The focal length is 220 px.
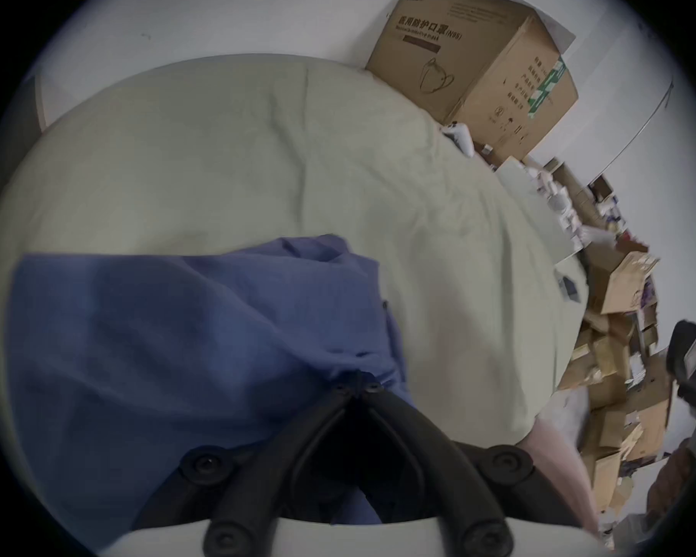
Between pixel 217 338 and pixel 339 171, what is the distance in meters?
0.176

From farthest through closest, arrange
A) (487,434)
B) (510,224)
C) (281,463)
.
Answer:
1. (510,224)
2. (487,434)
3. (281,463)

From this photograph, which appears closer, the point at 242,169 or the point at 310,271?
the point at 310,271

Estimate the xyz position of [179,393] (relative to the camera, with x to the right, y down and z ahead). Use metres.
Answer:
(-0.082, 0.054, 0.075)

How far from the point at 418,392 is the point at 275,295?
0.106 metres

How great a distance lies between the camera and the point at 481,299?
0.182 m

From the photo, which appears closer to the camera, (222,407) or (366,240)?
(222,407)

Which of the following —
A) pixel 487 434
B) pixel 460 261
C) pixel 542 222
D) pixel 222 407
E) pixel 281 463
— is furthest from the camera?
pixel 542 222

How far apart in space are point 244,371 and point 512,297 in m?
0.265

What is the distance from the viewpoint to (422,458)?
0.046 m

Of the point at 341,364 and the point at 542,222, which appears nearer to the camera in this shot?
the point at 341,364

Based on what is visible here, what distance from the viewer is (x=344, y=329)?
0.115 metres

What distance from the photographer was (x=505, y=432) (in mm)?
124

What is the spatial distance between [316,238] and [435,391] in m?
0.129

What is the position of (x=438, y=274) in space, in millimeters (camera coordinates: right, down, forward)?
(77, -4, 175)

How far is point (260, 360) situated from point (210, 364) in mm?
26

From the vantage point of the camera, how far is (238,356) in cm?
9.2

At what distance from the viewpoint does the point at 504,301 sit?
19.6cm

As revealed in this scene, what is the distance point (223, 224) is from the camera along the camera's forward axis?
0.130 m

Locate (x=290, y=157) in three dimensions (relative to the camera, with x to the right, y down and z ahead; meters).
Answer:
(-0.055, -0.114, 0.182)

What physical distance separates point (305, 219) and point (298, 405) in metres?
0.121

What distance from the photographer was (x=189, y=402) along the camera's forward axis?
0.249ft

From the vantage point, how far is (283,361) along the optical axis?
3.93 inches
